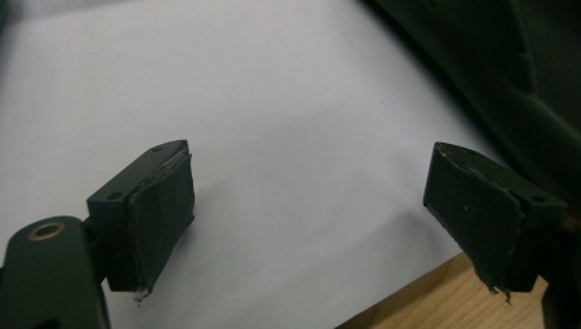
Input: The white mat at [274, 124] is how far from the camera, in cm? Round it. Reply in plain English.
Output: Depth: 13cm.
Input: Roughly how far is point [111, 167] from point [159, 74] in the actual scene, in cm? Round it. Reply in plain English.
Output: 6cm or so.
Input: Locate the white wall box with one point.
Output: I can't tell, because I don't see any white wall box.
